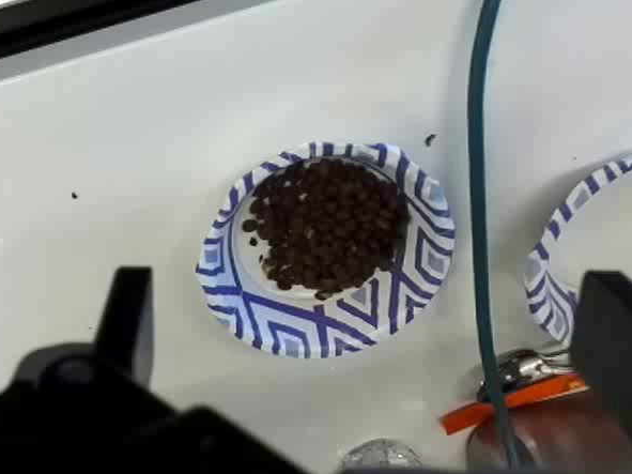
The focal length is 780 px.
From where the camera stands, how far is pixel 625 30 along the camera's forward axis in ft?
1.516

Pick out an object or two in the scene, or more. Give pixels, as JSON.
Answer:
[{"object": "blue-green cable", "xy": [477, 109]}]

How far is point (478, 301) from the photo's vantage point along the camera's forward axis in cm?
49.6

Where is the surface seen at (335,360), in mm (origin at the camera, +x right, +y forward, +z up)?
(12, 542, -84)

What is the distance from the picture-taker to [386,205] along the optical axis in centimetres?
46.6

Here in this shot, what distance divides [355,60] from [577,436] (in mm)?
320

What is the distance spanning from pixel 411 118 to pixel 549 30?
87 millimetres

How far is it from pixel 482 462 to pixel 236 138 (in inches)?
12.48

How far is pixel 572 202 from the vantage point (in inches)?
18.63

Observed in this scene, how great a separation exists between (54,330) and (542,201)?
0.318 meters

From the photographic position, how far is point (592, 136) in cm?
49.4

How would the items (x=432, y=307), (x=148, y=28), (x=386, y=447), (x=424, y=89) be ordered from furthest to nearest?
(x=386, y=447), (x=432, y=307), (x=424, y=89), (x=148, y=28)

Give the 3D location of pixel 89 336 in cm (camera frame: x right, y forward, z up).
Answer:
(-14.6, 49.2, -6.4)

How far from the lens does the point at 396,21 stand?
1.409 ft

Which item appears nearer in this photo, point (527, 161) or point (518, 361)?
point (527, 161)

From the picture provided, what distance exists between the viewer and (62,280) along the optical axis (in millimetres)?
467

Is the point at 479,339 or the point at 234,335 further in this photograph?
the point at 479,339

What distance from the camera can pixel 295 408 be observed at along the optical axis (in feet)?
1.830
